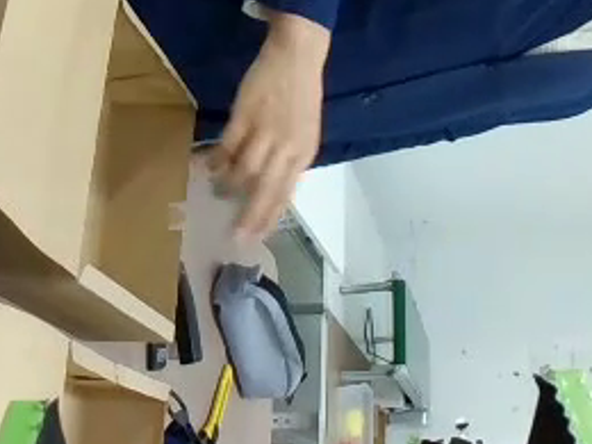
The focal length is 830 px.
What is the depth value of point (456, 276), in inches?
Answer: About 146.1in
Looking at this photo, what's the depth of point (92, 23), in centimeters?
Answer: About 57.2cm
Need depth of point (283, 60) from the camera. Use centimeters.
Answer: About 65.6cm
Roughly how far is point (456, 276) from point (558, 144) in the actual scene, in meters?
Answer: About 0.756m
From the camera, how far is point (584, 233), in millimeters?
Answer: About 3617mm
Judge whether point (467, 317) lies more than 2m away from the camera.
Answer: Yes
